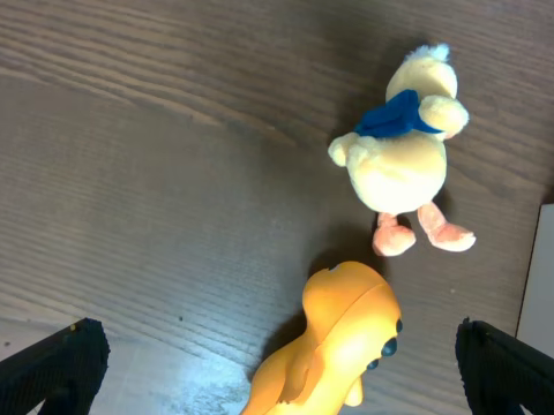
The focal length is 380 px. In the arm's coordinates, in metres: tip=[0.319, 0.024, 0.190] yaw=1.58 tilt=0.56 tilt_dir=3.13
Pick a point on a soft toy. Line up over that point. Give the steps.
Soft toy: pixel (391, 155)
Going straight down, the gripper lands at: (271, 278)
Gap right in the image ≈ 0.076 m
Gap up in the image ≈ 0.084 m
Image right, in the arm's axes = (cos(yaw), sin(yaw)) = (cos(1.58), sin(1.58)) = (-0.009, 1.000)
Image up, in the arm's axes = (-sin(yaw), cos(yaw)) = (-1.000, -0.009)
Move = gap right × image right + gap up × image up = 0.076 × (-0.009, 1.000) + 0.084 × (-1.000, -0.009) = (-0.085, 0.075) m
Target = tip + move = (0.319, 0.024) + (-0.085, 0.075) = (0.234, 0.099) m
Distance to move = √((-0.085)² + 0.075²) = 0.113 m
Lined up before the move (within 0.02 m)? 0.113 ≥ 0.02, so no
